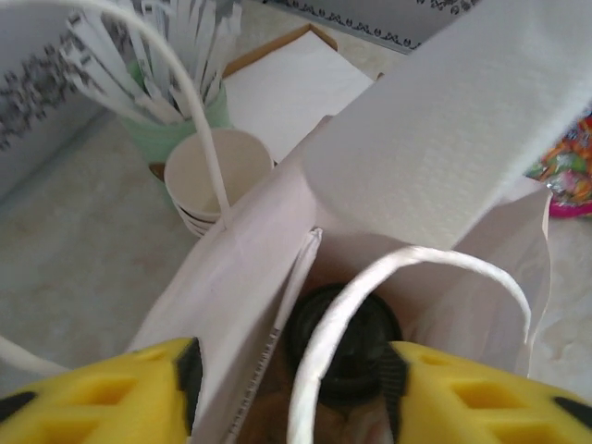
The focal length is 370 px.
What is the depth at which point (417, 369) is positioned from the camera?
0.244ft

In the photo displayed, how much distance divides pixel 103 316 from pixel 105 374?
1.208ft

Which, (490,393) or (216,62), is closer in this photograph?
(490,393)

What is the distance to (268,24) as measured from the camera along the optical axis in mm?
642

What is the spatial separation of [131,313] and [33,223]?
7.23 inches

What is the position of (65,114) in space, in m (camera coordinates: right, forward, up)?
(-0.317, 0.508, 0.156)

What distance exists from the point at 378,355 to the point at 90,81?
11.55 inches

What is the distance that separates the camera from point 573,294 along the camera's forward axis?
1.328ft

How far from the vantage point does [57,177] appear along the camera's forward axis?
0.481 metres

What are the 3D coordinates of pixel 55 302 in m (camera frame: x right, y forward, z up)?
(-0.260, 0.399, -0.086)

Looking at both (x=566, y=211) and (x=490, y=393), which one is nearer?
(x=490, y=393)

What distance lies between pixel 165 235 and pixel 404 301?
290 mm

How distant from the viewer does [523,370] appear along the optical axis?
13.3cm

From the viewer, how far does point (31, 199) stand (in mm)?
464

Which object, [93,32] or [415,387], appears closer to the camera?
[415,387]

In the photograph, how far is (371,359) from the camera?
256mm

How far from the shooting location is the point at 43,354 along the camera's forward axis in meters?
0.373
